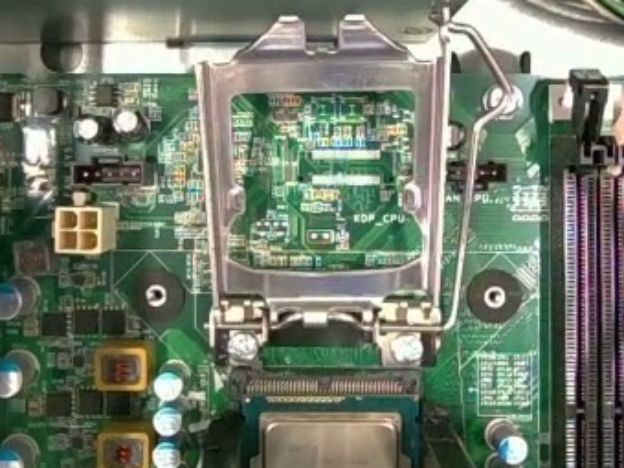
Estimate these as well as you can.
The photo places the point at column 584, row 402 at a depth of 16 centimeters.
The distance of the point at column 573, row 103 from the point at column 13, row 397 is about 14 centimeters.
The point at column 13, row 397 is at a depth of 16 centimeters.
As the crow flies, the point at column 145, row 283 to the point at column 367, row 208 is 5 centimeters.
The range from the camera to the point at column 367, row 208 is 16 centimeters.
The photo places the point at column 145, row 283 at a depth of 16 centimeters.
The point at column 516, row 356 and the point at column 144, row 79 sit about 10 centimeters from each other.
